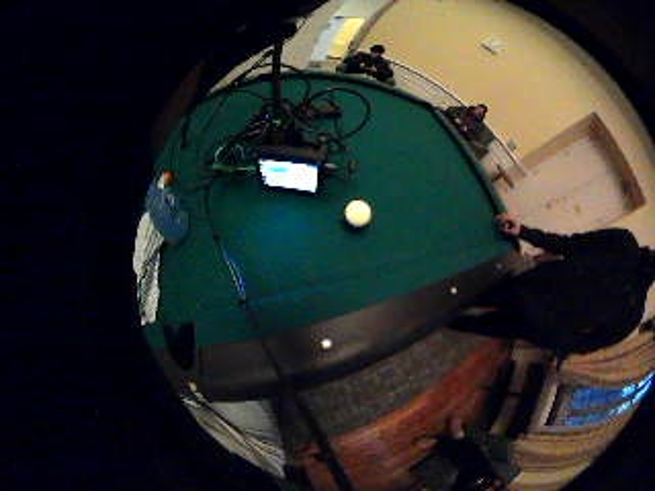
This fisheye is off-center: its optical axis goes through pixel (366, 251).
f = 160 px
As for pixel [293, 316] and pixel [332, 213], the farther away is pixel [332, 213].
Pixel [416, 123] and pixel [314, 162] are 54.1 cm apart.
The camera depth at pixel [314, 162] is 20.8 cm.
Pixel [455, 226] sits 38.2 cm from the camera.
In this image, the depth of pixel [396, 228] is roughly 33.1 cm.
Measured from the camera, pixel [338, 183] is 32.5 cm away.
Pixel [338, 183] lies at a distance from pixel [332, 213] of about 8.0 cm.
